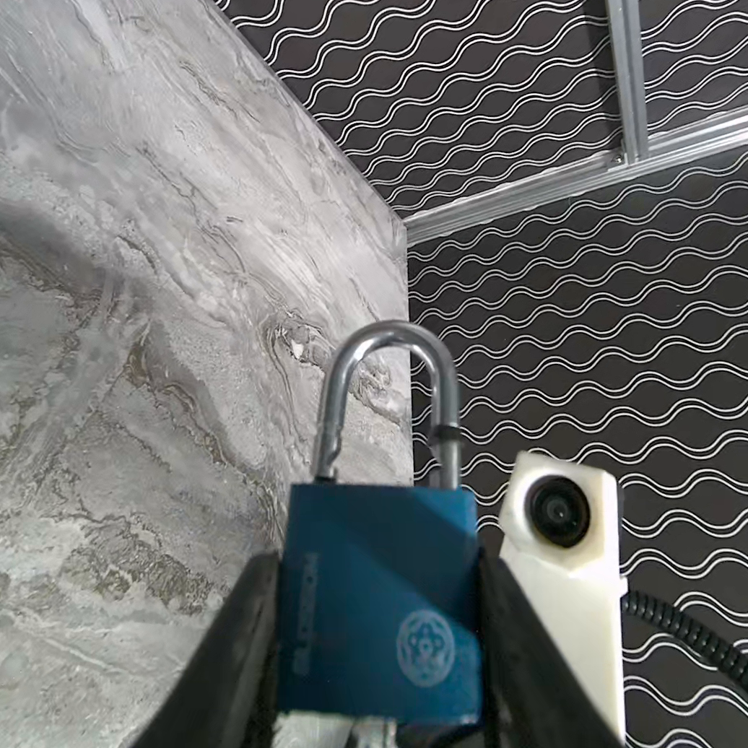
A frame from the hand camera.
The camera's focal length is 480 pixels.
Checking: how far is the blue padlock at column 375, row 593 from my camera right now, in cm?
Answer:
Roughly 8.5 cm.
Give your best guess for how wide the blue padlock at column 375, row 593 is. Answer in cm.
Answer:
Roughly 3.4 cm.
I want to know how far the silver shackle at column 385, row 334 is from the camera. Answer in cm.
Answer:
Roughly 11.5 cm.
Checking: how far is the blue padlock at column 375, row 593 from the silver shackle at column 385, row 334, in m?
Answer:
Roughly 0.051 m.
